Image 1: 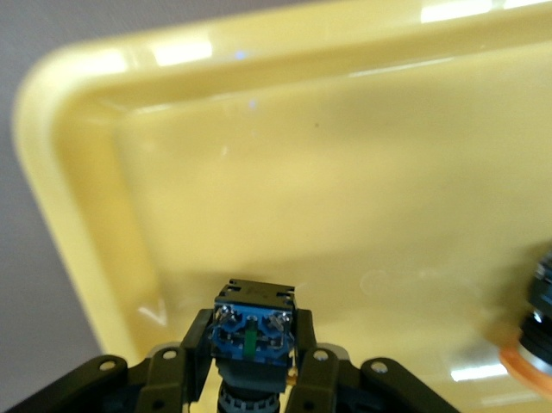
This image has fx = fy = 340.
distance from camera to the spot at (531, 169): 16.7 centimeters.
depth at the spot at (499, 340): 20.3 centimeters.
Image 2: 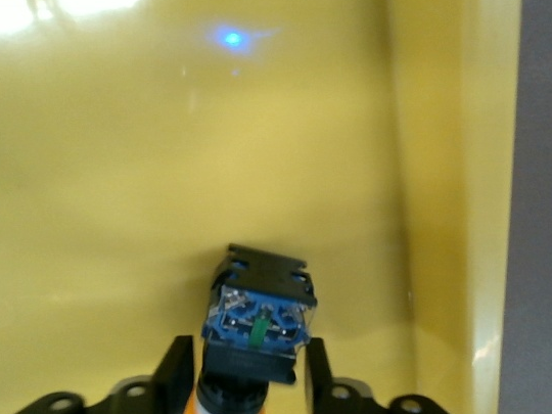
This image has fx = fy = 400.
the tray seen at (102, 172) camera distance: 13.9 centimeters.
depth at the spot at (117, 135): 13.4 centimeters.
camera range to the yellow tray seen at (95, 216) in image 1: 14.0 centimeters.
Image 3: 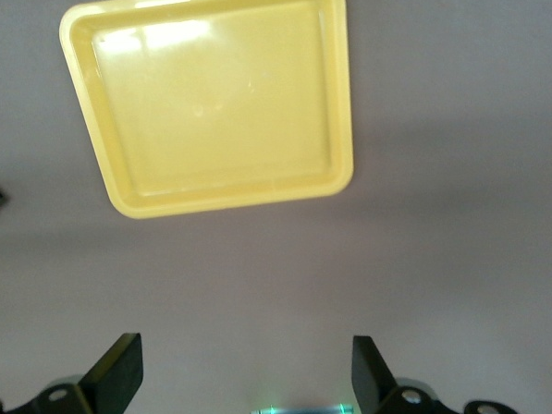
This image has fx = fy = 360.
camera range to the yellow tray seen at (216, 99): 47.0 centimeters.
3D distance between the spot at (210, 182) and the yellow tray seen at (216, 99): 11.5 centimeters.
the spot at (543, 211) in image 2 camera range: 15.4 centimeters.
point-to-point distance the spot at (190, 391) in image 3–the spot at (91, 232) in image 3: 34.1 centimeters.
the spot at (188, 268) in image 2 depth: 15.8 centimeters.
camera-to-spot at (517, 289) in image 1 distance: 19.1 centimeters.
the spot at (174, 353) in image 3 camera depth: 61.4 centimeters.
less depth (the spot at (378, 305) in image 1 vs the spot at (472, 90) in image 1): The spot at (472, 90) in image 1.
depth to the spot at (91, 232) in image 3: 53.4 centimeters.
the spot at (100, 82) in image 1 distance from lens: 12.0 centimeters.
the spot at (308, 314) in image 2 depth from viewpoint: 13.4 centimeters.
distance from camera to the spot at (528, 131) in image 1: 16.1 centimeters.
